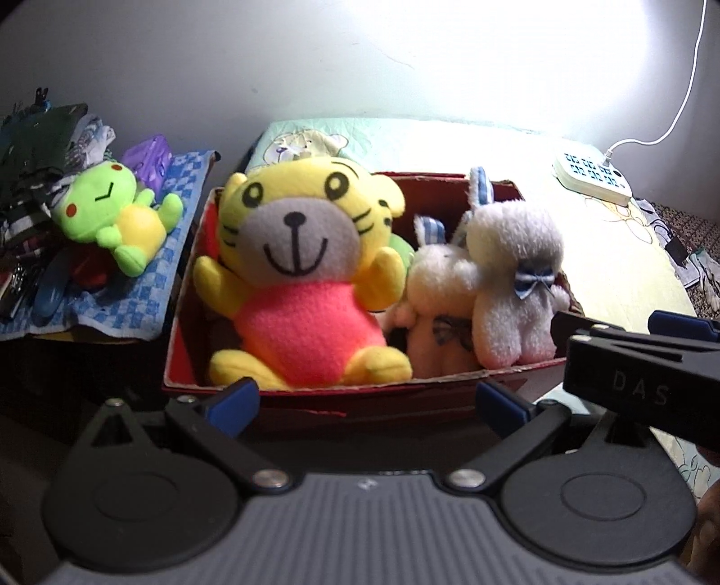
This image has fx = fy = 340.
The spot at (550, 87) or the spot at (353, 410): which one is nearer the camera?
the spot at (353, 410)
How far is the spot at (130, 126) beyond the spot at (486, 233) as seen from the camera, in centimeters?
32.3 cm
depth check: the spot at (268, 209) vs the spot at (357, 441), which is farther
the spot at (357, 441)
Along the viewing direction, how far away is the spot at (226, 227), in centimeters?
19.0 cm
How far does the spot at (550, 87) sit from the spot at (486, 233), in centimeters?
58.3 cm
